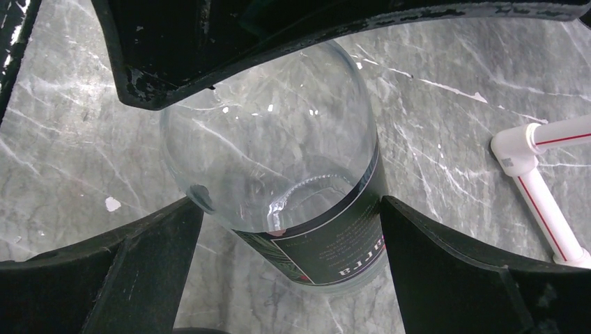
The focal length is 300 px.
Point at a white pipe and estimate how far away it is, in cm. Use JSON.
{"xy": [567, 132], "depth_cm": 27.5}
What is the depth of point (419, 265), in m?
0.10
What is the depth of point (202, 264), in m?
0.23
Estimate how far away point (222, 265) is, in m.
0.23
